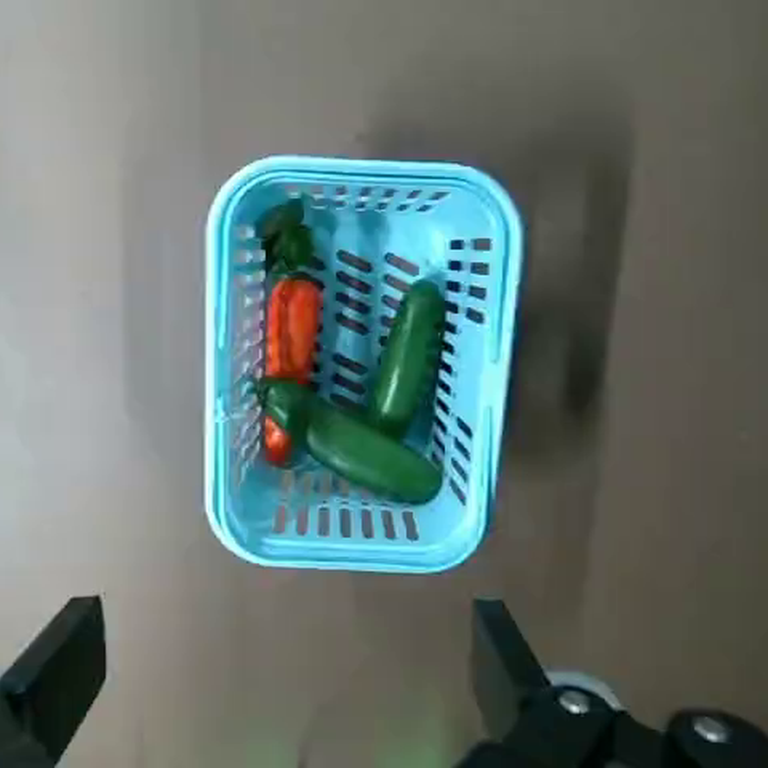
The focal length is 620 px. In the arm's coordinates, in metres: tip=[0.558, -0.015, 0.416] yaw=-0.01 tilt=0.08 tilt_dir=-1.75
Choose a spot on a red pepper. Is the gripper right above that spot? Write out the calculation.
Red pepper: at (293, 311)
Where the gripper would land: (323, 357)
Error right in the picture ≈ -0.023 m
Error up in the picture ≈ 0.045 m
Picture right, in the arm's axes = (cos(yaw), sin(yaw)) = (cos(-0.01), sin(-0.01)) = (1.000, -0.010)
Picture up, in the arm's axes = (-sin(yaw), cos(yaw)) = (0.010, 1.000)
Move = error right * picture right + error up * picture up = -0.023 * (1.000, -0.010) + 0.045 * (0.010, 1.000) = (-0.023, 0.045) m
Target = tip + move = (0.558, -0.015) + (-0.023, 0.045) = (0.535, 0.030) m
Distance to move = sqrt((-0.023)^2 + 0.045^2) = 0.051 m
Lined up (within 0.02 m)? 0.051 >= 0.02, so no
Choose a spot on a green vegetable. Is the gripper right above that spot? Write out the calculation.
Green vegetable: at (372, 460)
Where the gripper would land: (323, 357)
Error right in the picture ≈ 0.040 m
Error up in the picture ≈ -0.073 m
Picture right, in the arm's axes = (cos(yaw), sin(yaw)) = (cos(-0.01), sin(-0.01)) = (1.000, -0.010)
Picture up, in the arm's axes = (-sin(yaw), cos(yaw)) = (0.010, 1.000)
Move = error right * picture right + error up * picture up = 0.040 * (1.000, -0.010) + (-0.073) * (0.010, 1.000) = (0.039, -0.073) m
Target = tip + move = (0.558, -0.015) + (0.039, -0.073) = (0.597, -0.088) m
Distance to move = sqrt(0.039^2 + (-0.073)^2) = 0.083 m
Lined up (within 0.02 m)? 0.083 >= 0.02, so no
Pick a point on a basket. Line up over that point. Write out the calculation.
Basket: at (392, 224)
Where the gripper would land: (323, 357)
Error right in the picture ≈ 0.061 m
Error up in the picture ≈ 0.116 m
Picture right, in the arm's axes = (cos(yaw), sin(yaw)) = (cos(-0.01), sin(-0.01)) = (1.000, -0.010)
Picture up, in the arm's axes = (-sin(yaw), cos(yaw)) = (0.010, 1.000)
Move = error right * picture right + error up * picture up = 0.061 * (1.000, -0.010) + 0.116 * (0.010, 1.000) = (0.062, 0.115) m
Target = tip + move = (0.558, -0.015) + (0.062, 0.115) = (0.620, 0.100) m
Distance to move = sqrt(0.062^2 + 0.115^2) = 0.131 m
Lined up before moving (within 0.02 m)? 0.131 >= 0.02, so no
